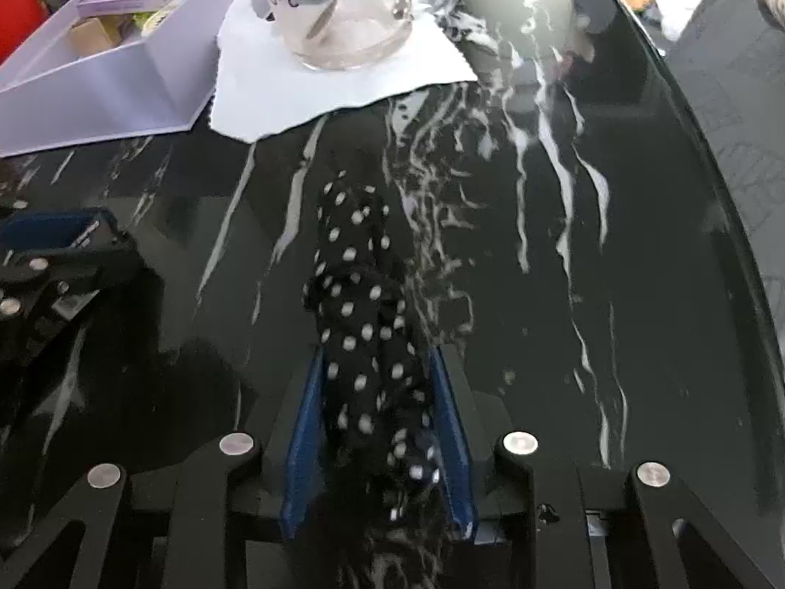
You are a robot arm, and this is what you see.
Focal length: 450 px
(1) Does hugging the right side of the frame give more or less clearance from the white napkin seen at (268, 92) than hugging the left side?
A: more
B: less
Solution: A
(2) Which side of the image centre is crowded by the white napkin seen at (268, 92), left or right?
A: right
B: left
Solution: B
